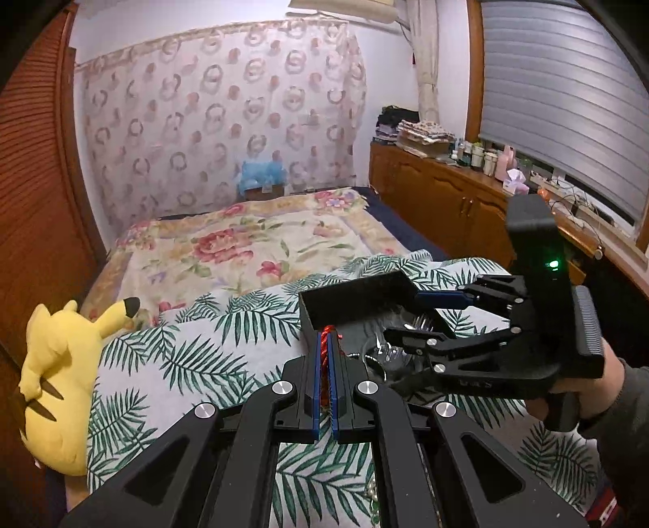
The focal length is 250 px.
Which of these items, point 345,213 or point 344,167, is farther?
point 344,167

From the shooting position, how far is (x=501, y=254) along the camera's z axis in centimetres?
110.2

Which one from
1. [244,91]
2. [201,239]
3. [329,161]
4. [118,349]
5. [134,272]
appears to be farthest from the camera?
[329,161]

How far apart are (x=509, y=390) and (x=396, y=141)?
2.065 m

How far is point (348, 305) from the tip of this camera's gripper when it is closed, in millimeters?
162

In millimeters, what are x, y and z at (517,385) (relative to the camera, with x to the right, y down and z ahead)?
(110, 62, 100)

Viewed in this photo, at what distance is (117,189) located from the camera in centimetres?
139.7

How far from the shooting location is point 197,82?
1223mm

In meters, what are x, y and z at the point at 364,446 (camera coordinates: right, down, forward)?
(0.036, 0.153, 0.186)

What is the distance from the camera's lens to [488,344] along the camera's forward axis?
0.447 ft

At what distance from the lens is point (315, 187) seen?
2058mm

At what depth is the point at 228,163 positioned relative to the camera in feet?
5.610

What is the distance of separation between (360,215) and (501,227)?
77.4 centimetres

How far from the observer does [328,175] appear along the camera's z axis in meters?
2.027

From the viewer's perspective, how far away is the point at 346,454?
0.180 metres

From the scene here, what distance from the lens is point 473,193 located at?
3.902 ft

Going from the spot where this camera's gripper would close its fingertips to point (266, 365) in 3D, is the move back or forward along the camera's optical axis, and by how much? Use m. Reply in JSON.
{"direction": "forward", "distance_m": 0.123}

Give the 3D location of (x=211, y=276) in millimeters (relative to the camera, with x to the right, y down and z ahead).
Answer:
(-400, -1, 824)

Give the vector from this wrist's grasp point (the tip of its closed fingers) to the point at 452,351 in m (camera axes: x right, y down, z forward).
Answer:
(0.086, 0.015, 0.016)

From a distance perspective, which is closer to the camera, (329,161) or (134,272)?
(134,272)

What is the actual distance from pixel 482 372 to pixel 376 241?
3.067 feet

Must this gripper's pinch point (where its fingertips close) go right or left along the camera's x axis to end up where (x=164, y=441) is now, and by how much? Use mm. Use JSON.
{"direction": "left", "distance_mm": 45}

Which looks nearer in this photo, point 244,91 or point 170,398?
point 170,398

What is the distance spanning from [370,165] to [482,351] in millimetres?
2279

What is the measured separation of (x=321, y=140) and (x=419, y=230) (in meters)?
1.066

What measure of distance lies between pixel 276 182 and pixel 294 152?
301mm

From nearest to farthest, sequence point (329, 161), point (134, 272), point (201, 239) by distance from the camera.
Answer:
point (134, 272)
point (201, 239)
point (329, 161)
